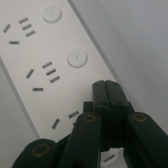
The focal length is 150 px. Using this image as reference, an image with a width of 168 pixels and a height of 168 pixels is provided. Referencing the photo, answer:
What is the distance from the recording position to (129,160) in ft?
0.225

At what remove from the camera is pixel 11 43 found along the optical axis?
11.9cm

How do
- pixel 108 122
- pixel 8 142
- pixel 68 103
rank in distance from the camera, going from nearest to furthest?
pixel 108 122 < pixel 68 103 < pixel 8 142

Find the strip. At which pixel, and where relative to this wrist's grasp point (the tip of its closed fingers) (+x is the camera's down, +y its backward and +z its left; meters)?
(41, 59), offset (-0.025, -0.003, 0.044)

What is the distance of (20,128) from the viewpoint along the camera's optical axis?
5.44 inches

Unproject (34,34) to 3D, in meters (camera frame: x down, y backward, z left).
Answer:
(-0.038, -0.119, 0.038)

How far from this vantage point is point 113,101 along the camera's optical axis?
0.074 metres

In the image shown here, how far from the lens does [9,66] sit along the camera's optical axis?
116 mm

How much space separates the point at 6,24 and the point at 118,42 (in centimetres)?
9.9

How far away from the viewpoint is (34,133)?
13.7 centimetres

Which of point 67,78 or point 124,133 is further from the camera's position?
point 67,78

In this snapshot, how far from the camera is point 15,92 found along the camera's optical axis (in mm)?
144

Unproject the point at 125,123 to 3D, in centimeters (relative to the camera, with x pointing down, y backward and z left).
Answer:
(1.8, -7.0, -1.9)

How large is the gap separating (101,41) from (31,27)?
0.213ft

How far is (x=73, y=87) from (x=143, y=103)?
0.070m

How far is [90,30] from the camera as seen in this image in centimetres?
15.1

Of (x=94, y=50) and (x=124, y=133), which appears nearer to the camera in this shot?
(x=124, y=133)

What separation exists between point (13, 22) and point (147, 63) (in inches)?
4.82
